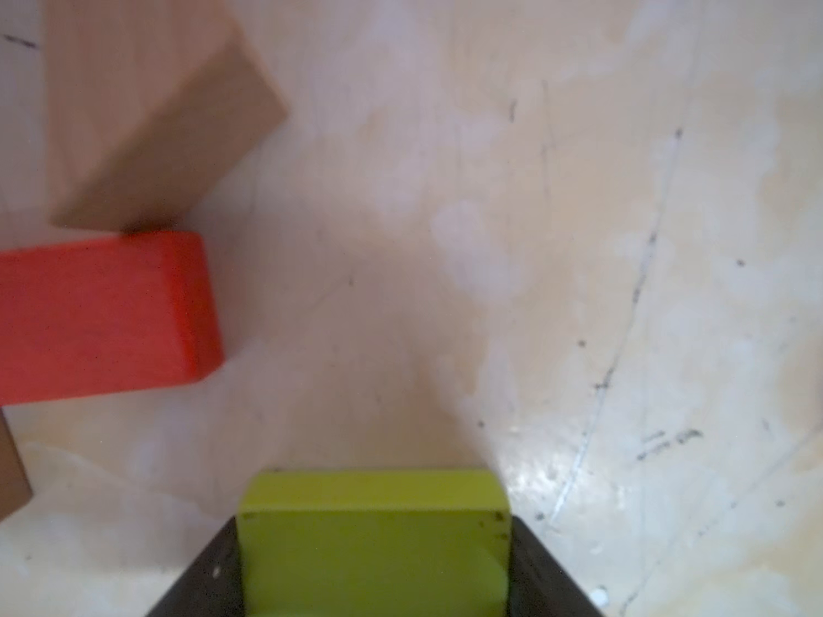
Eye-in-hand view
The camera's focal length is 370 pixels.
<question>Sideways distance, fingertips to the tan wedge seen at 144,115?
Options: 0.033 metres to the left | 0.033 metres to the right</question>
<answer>0.033 metres to the left</answer>
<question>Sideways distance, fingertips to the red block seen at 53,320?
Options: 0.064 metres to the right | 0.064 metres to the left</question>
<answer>0.064 metres to the left</answer>
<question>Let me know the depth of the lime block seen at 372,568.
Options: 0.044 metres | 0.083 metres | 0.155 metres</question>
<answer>0.083 metres</answer>
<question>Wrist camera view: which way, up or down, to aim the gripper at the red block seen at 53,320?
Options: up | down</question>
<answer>up</answer>
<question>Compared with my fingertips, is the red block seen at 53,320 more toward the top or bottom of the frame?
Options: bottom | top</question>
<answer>top</answer>
